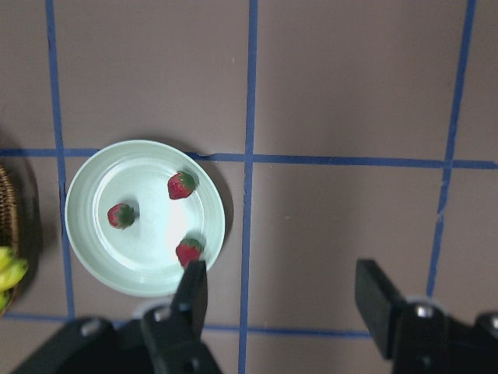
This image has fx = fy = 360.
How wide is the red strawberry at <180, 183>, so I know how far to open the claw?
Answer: 32 millimeters
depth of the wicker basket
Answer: 451 millimeters
